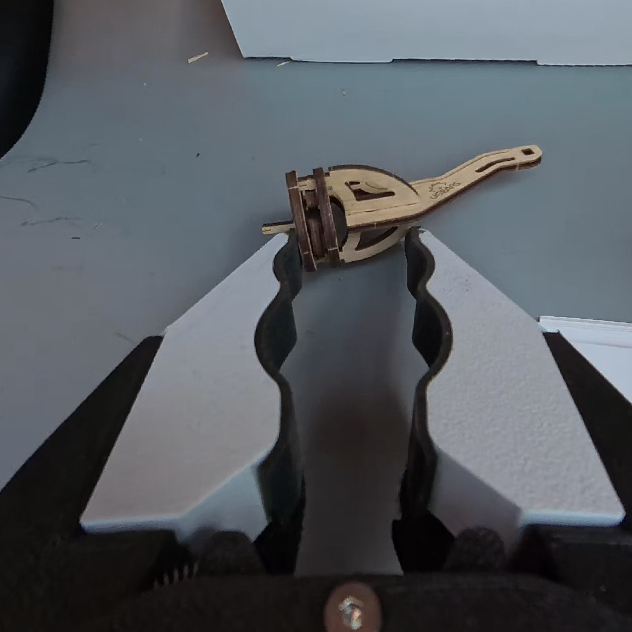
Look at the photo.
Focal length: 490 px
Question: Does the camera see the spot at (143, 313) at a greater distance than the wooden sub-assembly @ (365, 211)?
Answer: Yes

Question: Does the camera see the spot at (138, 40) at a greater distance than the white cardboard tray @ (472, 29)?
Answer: Yes

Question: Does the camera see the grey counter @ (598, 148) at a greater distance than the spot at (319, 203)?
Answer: Yes

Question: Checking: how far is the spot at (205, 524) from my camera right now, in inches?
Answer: 2.7

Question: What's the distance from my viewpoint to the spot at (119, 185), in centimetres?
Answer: 17.7

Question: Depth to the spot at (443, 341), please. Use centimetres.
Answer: 9.2

